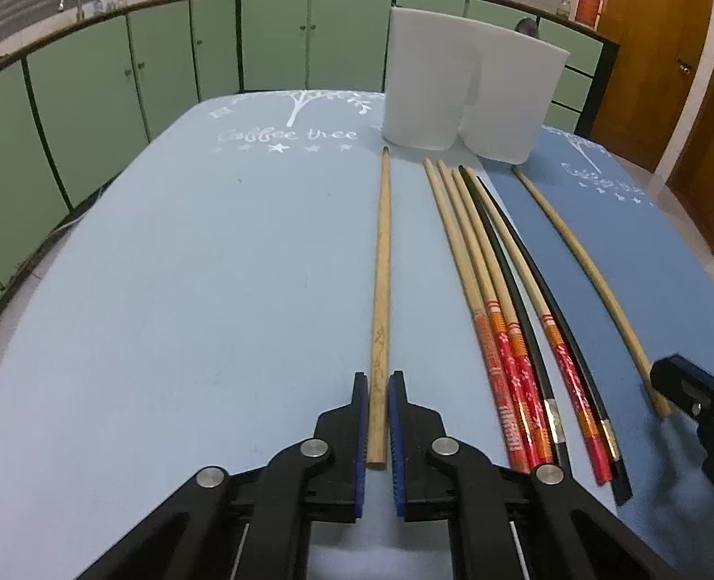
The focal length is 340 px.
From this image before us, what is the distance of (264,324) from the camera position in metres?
0.148

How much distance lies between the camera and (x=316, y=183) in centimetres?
22.6

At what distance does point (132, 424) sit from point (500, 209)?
25.0 cm

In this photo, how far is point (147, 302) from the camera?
15.2cm

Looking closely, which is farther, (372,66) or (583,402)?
(372,66)

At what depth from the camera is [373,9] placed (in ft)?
4.298

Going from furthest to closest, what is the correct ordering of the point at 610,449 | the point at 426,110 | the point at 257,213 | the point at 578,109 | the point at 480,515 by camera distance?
the point at 578,109
the point at 426,110
the point at 257,213
the point at 610,449
the point at 480,515

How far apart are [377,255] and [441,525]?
0.433ft

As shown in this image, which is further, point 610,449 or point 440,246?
point 440,246

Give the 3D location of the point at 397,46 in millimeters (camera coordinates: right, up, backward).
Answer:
(28, 187, -209)

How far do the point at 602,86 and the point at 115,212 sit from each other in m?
2.044

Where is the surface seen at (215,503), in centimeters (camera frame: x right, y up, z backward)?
(-3.0, -4.3, -5.4)

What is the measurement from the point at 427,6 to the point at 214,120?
5.330ft

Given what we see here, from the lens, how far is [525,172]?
0.869 feet

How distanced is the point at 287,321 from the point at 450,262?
0.305ft

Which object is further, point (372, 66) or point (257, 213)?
point (372, 66)

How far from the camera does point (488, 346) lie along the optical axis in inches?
5.50

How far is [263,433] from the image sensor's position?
11.6 cm

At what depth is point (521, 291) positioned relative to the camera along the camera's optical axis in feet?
0.557

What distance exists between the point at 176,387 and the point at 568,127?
204.7cm

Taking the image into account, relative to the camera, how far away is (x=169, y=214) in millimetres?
200

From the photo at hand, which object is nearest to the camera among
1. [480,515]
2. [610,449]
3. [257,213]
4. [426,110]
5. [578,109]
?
[480,515]

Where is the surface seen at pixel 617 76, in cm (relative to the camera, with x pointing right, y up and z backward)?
(174.8, 149.0, -142.6)
